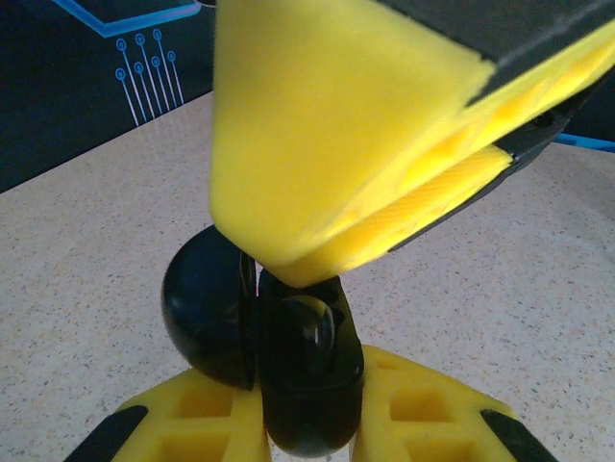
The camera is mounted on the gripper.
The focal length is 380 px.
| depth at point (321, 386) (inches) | 2.5 |
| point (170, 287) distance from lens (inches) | 2.6 |
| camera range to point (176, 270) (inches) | 2.7 |
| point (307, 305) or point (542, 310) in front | point (307, 305) |
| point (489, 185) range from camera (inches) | 4.0 |
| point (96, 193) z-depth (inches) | 18.8 |
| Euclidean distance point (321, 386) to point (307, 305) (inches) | 0.6 |
